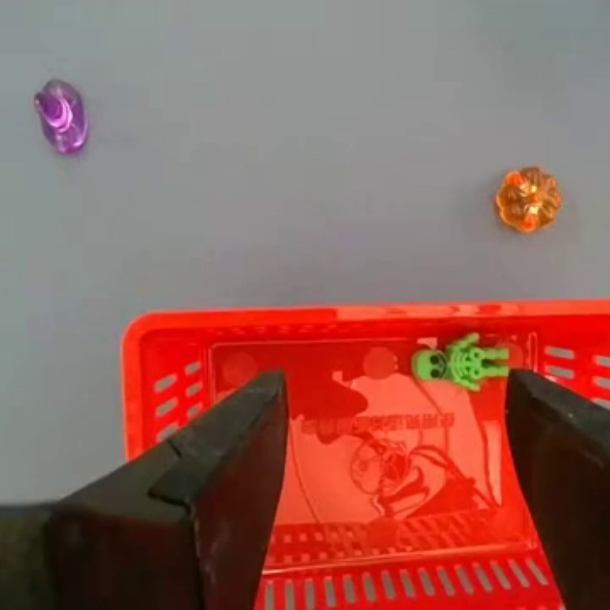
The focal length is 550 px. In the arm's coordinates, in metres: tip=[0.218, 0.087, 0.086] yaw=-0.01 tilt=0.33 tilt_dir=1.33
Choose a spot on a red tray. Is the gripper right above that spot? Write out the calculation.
Red tray: at (404, 527)
Spot straight below the gripper: (360, 344)
Gap right in the picture ≈ 0.017 m
Gap up in the picture ≈ -0.070 m
Picture right, in the arm's axes = (cos(yaw), sin(yaw)) = (cos(-0.01), sin(-0.01)) = (1.000, -0.010)
Picture up, in the arm's axes = (-sin(yaw), cos(yaw)) = (0.010, 1.000)
Move = gap right × picture right + gap up × picture up = 0.017 × (1.000, -0.010) + (-0.070) × (0.010, 1.000) = (0.016, -0.070) m
New position = tip + move = (0.218, 0.087) + (0.016, -0.070) = (0.234, 0.017) m
Distance to move = √(0.016² + (-0.070)²) = 0.072 m
Lined up (within 0.02 m)? 0.072 ≥ 0.02, so no
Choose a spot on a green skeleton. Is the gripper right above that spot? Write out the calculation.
Green skeleton: at (460, 365)
Spot straight below the gripper: (360, 344)
Gap right in the picture ≈ 0.035 m
Gap up in the picture ≈ -0.007 m
Picture right, in the arm's axes = (cos(yaw), sin(yaw)) = (cos(-0.01), sin(-0.01)) = (1.000, -0.010)
Picture up, in the arm's axes = (-sin(yaw), cos(yaw)) = (0.010, 1.000)
Move = gap right × picture right + gap up × picture up = 0.035 × (1.000, -0.010) + (-0.007) × (0.010, 1.000) = (0.035, -0.007) m
New position = tip + move = (0.218, 0.087) + (0.035, -0.007) = (0.253, 0.080) m
Distance to move = √(0.035² + (-0.007)²) = 0.036 m
Lined up (within 0.02 m)? 0.036 ≥ 0.02, so no
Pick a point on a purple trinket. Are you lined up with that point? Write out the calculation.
Purple trinket: at (60, 110)
Spot straight below the gripper: (360, 344)
Gap right in the picture ≈ -0.103 m
Gap up in the picture ≈ 0.079 m
Picture right, in the arm's axes = (cos(yaw), sin(yaw)) = (cos(-0.01), sin(-0.01)) = (1.000, -0.010)
Picture up, in the arm's axes = (-sin(yaw), cos(yaw)) = (0.010, 1.000)
Move = gap right × picture right + gap up × picture up = -0.103 × (1.000, -0.010) + 0.079 × (0.010, 1.000) = (-0.102, 0.080) m
New position = tip + move = (0.218, 0.087) + (-0.102, 0.080) = (0.116, 0.167) m
Distance to move = √((-0.102)² + 0.080²) = 0.130 m
Lined up (within 0.02 m)? 0.130 ≥ 0.02, so no
